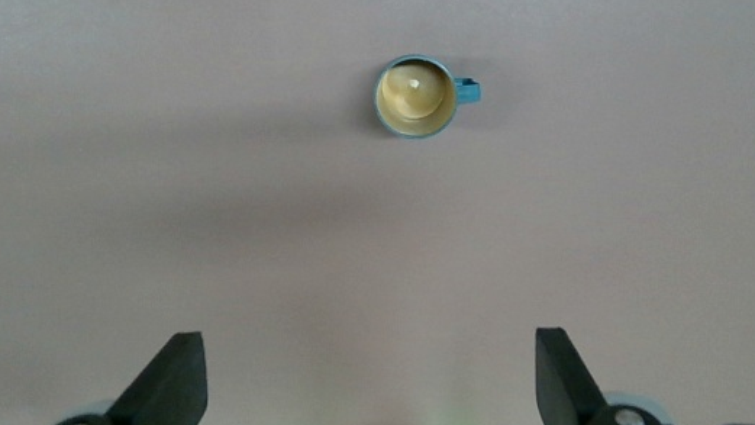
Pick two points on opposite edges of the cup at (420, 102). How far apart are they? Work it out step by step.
Physical span ≈ 8.9 cm
Endpoints: (402, 136), (442, 64)
Span in pixels = √((442 - 402)² + (136 - 64)²) = 82 px
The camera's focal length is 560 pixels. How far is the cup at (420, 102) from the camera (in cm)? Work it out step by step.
Depth = focal length · physical span / span in pixels = 560 · 8.9 / 82 = 60.8 cm
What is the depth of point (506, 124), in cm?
64.6
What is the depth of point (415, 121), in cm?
62.8
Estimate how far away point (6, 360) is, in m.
0.707
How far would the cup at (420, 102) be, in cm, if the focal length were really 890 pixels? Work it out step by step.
Depth = focal length · physical span / span in pixels = 890 · 8.9 / 82 = 96.6 cm
